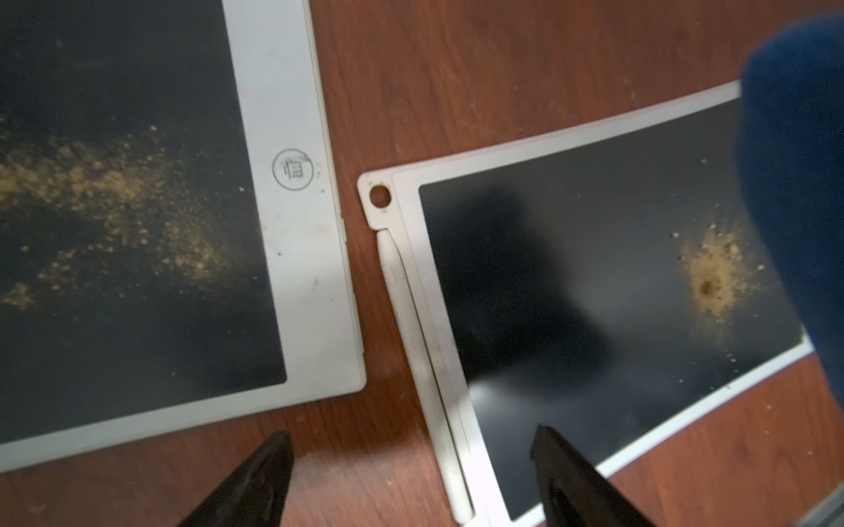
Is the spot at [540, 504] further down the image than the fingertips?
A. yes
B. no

A

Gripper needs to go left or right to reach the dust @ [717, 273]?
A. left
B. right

B

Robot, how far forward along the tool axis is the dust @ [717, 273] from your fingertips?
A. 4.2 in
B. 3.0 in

B

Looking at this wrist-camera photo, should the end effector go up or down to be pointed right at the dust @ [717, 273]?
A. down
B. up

B

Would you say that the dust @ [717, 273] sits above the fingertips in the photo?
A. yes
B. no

A

